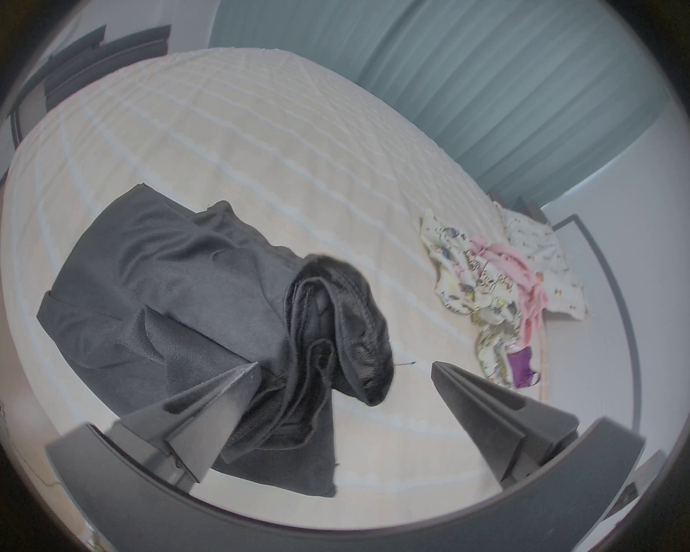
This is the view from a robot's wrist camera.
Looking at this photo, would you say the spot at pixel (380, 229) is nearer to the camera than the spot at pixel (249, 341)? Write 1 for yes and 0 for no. 0
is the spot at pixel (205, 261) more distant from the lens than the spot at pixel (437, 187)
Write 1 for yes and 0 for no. 0
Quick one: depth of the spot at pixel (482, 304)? About 28.3 cm.
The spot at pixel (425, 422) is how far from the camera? About 19.0 cm.
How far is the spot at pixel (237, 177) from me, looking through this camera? About 20.0 cm.
